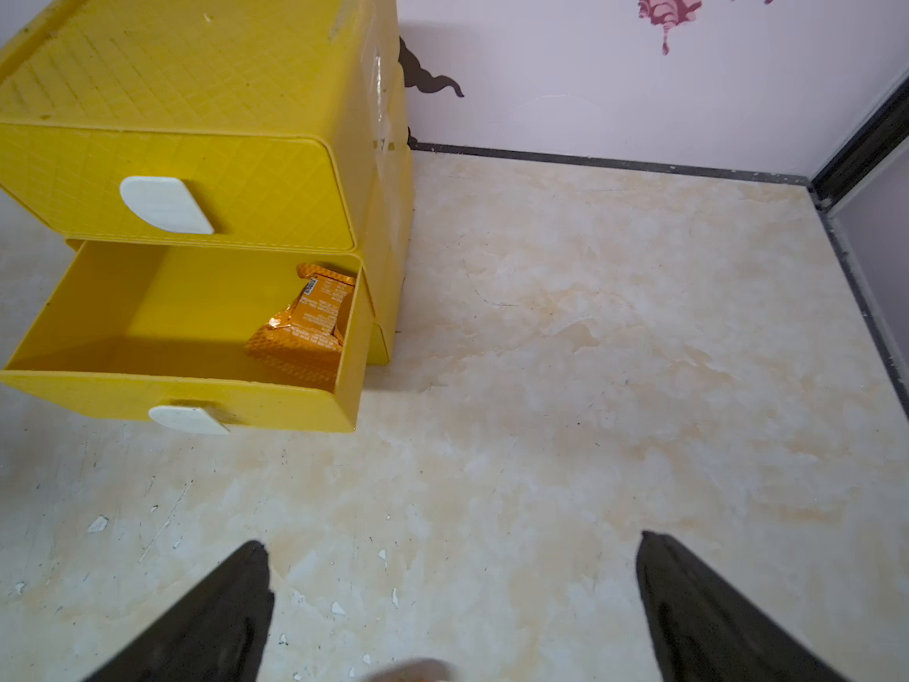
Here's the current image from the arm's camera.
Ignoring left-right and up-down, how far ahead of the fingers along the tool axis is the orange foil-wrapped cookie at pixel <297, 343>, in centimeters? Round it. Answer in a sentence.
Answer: For the fingertips to be even with the orange foil-wrapped cookie at pixel <297, 343>, the arm must advance 18 centimeters.
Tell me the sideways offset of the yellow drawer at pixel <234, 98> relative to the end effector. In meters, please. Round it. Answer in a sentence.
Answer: The side offset from the fingertips to the yellow drawer at pixel <234, 98> works out to 0.11 meters left.
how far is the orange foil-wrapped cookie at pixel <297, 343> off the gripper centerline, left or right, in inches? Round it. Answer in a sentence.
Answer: In the left-right direction, the orange foil-wrapped cookie at pixel <297, 343> is displaced from the claw by 5 inches left.
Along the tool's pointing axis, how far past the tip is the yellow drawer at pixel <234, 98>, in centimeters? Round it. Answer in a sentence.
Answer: Projected onto the approach axis, the distance from the fingertips to the yellow drawer at pixel <234, 98> comes to 16 centimeters.
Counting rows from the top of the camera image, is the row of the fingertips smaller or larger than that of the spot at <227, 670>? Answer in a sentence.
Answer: The row number is smaller for the fingertips.
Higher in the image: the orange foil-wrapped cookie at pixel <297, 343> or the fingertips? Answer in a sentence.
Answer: The orange foil-wrapped cookie at pixel <297, 343> is higher in the image.
